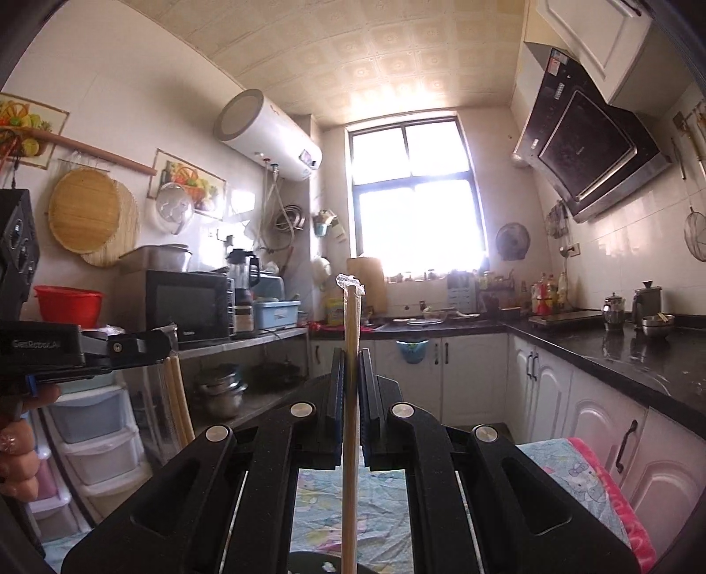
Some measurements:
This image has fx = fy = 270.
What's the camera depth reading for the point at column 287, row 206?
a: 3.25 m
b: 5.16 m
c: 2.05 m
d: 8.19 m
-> c: 2.05 m
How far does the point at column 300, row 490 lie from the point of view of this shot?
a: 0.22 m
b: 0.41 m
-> b: 0.41 m
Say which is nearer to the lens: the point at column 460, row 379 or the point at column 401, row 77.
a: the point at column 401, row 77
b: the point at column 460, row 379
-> b: the point at column 460, row 379
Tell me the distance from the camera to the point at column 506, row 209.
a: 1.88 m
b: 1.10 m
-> a: 1.88 m
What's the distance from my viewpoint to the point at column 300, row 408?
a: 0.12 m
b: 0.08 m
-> b: 0.08 m
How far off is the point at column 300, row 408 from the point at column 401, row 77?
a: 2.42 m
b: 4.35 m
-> a: 2.42 m
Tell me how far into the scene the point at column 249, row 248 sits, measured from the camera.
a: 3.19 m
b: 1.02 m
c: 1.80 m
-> c: 1.80 m
